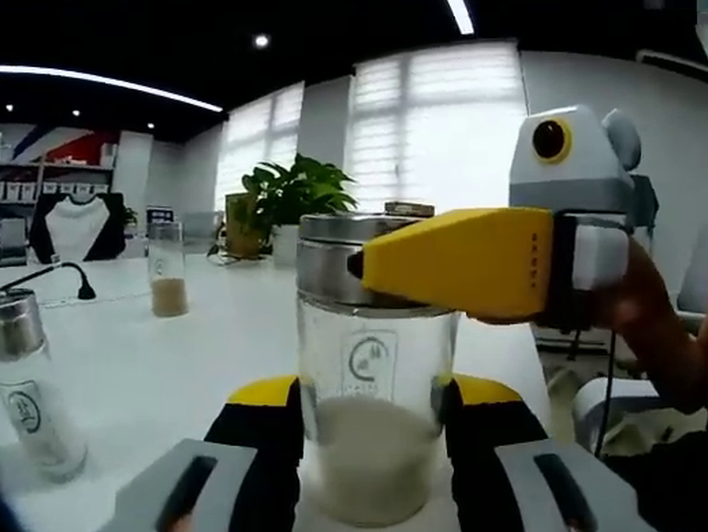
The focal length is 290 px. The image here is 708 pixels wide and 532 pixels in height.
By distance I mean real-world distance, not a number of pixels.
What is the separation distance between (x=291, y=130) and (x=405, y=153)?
151.8cm

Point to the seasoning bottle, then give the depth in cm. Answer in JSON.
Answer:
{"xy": [375, 378], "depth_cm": 7.9}

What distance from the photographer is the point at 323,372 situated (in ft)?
0.278

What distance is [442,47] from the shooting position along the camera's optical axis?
2075mm

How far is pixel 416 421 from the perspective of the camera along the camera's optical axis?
8.2 cm

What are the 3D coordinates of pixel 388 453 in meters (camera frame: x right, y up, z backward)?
(0.010, -0.063, -0.081)

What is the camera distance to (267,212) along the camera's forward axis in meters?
0.883

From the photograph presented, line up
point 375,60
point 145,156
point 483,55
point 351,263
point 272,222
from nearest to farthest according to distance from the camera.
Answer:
point 351,263 < point 272,222 < point 483,55 < point 375,60 < point 145,156

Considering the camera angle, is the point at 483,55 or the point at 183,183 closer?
the point at 483,55

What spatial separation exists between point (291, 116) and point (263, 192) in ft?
8.944

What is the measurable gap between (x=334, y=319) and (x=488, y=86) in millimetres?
2688

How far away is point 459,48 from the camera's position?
1.993 m

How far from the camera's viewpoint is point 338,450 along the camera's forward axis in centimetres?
8.4

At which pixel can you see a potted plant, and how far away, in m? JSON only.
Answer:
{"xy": [289, 197], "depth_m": 0.858}

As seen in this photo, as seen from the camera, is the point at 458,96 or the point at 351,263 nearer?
the point at 351,263

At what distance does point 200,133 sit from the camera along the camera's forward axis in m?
4.257

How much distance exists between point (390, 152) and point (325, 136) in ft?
2.560

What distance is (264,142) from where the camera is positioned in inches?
132.56

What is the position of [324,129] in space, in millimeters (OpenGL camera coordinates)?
(-333, 1447, -2808)
